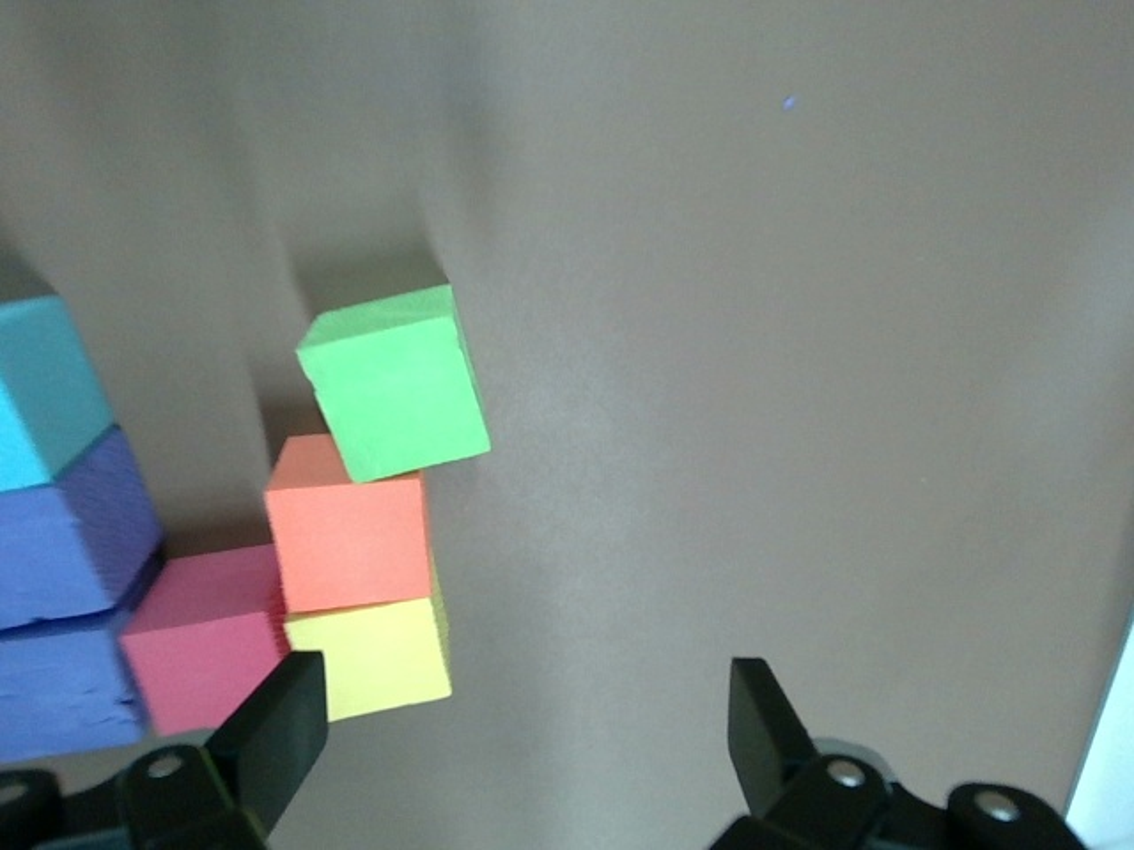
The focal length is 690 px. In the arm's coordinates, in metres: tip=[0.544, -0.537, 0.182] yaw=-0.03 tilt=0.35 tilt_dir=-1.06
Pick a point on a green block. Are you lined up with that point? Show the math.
Green block: pixel (387, 367)
Going straight down, the gripper lands at: (476, 417)
Offset right in the image ≈ -0.033 m
Offset up in the image ≈ 0.047 m
Image right, in the arm's axes = (cos(yaw), sin(yaw)) = (cos(-0.03), sin(-0.03)) = (1.000, -0.030)
Image up, in the arm's axes = (-sin(yaw), cos(yaw)) = (0.030, 1.000)
Move = offset right × image right + offset up × image up = -0.033 × (1.000, -0.030) + 0.047 × (0.030, 1.000) = (-0.032, 0.048) m
New position = tip + move = (0.544, -0.537) + (-0.032, 0.048) = (0.512, -0.489) m
Distance to move = √((-0.032)² + 0.048²) = 0.058 m
Lined up (within 0.02 m)? 0.058 ≥ 0.02, so no
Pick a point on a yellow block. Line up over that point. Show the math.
Yellow block: pixel (383, 650)
Going straight down, the gripper lands at: (476, 417)
Offset right in the image ≈ -0.051 m
Offset up in the image ≈ -0.080 m
Image right, in the arm's axes = (cos(yaw), sin(yaw)) = (cos(-0.03), sin(-0.03)) = (1.000, -0.030)
Image up, in the arm's axes = (-sin(yaw), cos(yaw)) = (0.030, 1.000)
Move = offset right × image right + offset up × image up = -0.051 × (1.000, -0.030) + (-0.080) × (0.030, 1.000) = (-0.053, -0.078) m
New position = tip + move = (0.544, -0.537) + (-0.053, -0.078) = (0.491, -0.615) m
Distance to move = √((-0.053)² + (-0.078)²) = 0.094 m
Lined up before the move (within 0.02 m)? 0.094 ≥ 0.02, so no
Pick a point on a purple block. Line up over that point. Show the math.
Purple block: pixel (80, 532)
Going straight down, the gripper lands at: (476, 417)
Offset right in the image ≈ -0.161 m
Offset up in the image ≈ -0.015 m
Image right, in the arm's axes = (cos(yaw), sin(yaw)) = (cos(-0.03), sin(-0.03)) = (1.000, -0.030)
Image up, in the arm's axes = (-sin(yaw), cos(yaw)) = (0.030, 1.000)
Move = offset right × image right + offset up × image up = -0.161 × (1.000, -0.030) + (-0.015) × (0.030, 1.000) = (-0.161, -0.010) m
New position = tip + move = (0.544, -0.537) + (-0.161, -0.010) = (0.383, -0.547) m
Distance to move = √((-0.161)² + (-0.010)²) = 0.161 m
Lined up before the move (within 0.02 m)? 0.161 ≥ 0.02, so no
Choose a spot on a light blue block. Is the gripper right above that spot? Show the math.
Light blue block: pixel (54, 399)
Going straight down, the gripper lands at: (476, 417)
Offset right in the image ≈ -0.164 m
Offset up in the image ≈ 0.035 m
Image right, in the arm's axes = (cos(yaw), sin(yaw)) = (cos(-0.03), sin(-0.03)) = (1.000, -0.030)
Image up, in the arm's axes = (-sin(yaw), cos(yaw)) = (0.030, 1.000)
Move = offset right × image right + offset up × image up = -0.164 × (1.000, -0.030) + 0.035 × (0.030, 1.000) = (-0.163, 0.040) m
New position = tip + move = (0.544, -0.537) + (-0.163, 0.040) = (0.381, -0.497) m
Distance to move = √((-0.163)² + 0.040²) = 0.168 m
Lined up (within 0.02 m)? 0.168 ≥ 0.02, so no
